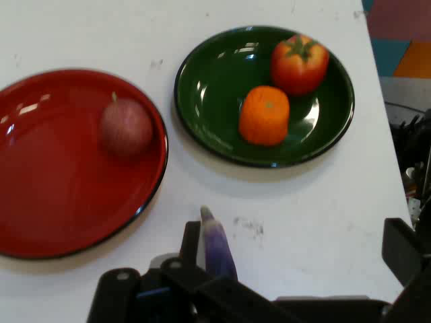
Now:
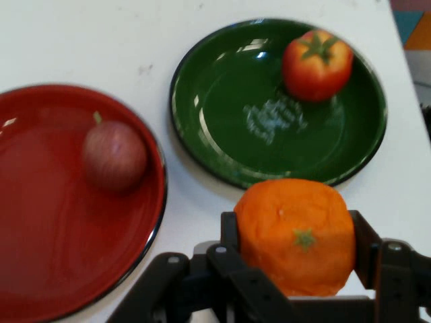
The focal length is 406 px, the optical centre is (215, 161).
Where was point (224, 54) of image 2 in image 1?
[223, 53]
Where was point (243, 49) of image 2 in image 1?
[239, 51]
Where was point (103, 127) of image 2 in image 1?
[118, 103]
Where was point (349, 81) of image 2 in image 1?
[327, 80]
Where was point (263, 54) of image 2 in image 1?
[255, 55]
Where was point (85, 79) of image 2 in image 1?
[106, 68]
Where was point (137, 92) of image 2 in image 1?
[148, 81]
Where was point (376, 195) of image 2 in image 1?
[342, 173]
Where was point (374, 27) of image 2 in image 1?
[353, 39]
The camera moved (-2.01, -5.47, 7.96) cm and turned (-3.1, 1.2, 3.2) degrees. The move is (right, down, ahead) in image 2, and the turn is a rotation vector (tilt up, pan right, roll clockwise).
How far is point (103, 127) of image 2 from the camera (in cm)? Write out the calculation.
In image 1: (118, 103)
Lens distortion: small
Without the rotation = (118, 103) rotated by (3.1, -1.2, -3.2) degrees = (104, 86)
Parallax in y = 86 − 127 = -41 px
Pixels from centre = 86 − 161 = -75 px
Depth = (focal length × move down − pixels from centre × move ahead) ÷ parallax = (406 × (-5.47) − (-75) × 7.96) ÷ (-41) = (-2220.82 − (-597)) ÷ (-41) = -1623.82 ÷ (-41) = 39.6 cm
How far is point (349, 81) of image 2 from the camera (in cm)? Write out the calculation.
In image 1: (327, 80)
Lens distortion: small
Without the rotation = (327, 80) rotated by (3.1, -1.2, -3.2) degrees = (314, 51)
Parallax in x = 314 − 349 = -35 px
Pixels from centre = 314 − 215 = 99 px
Depth = (focal length × move right − pixels from centre × move ahead) ÷ parallax = (406 × (-2.01) − 99 × 7.96) ÷ (-35) = (-816.06 − 788.04) ÷ (-35) = -1604.1 ÷ (-35) = 45.8 cm
